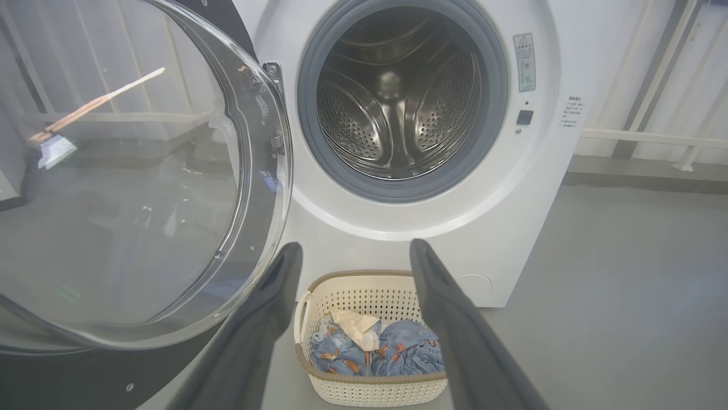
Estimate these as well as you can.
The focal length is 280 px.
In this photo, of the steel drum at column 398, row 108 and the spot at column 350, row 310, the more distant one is the steel drum at column 398, row 108.
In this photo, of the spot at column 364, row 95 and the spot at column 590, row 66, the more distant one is the spot at column 364, row 95.
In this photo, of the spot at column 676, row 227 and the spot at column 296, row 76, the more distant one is the spot at column 676, row 227.
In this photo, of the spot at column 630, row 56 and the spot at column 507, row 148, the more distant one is the spot at column 630, row 56.
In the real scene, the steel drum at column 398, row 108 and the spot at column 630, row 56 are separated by 1160 millimetres, point to point.
